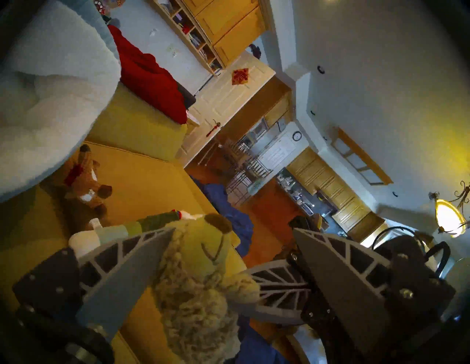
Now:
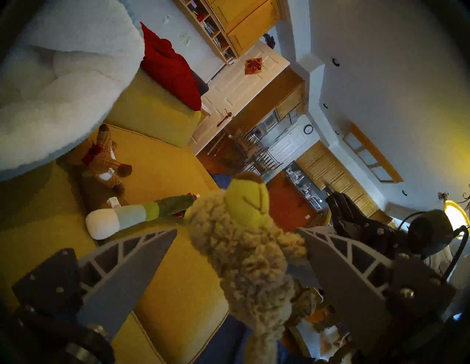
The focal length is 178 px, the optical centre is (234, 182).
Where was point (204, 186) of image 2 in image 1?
[192, 199]
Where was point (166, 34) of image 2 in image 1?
[152, 48]
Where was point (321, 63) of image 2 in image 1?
[306, 71]
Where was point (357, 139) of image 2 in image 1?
[345, 144]
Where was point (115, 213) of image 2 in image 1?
[96, 234]
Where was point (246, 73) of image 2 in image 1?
[233, 83]
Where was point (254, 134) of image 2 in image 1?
[244, 143]
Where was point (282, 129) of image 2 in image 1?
[271, 136]
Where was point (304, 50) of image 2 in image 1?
[290, 59]
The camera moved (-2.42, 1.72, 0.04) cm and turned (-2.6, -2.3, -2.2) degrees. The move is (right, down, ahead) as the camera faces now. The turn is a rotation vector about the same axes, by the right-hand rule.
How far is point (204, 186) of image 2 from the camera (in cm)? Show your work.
Match in image 1: (192, 199)
Lens distortion: small
Corrected for the turn = (192, 199) rotated by (2.6, 2.3, 2.2) degrees = (199, 189)
Disparity in x = 199 - 204 = -5 px, too small to triangulate
Depth by eye ≈ 80.8 cm
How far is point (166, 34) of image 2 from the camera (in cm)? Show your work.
Match in image 1: (152, 48)
Lens distortion: too large to triangulate
Depth by eye ≈ 172.1 cm
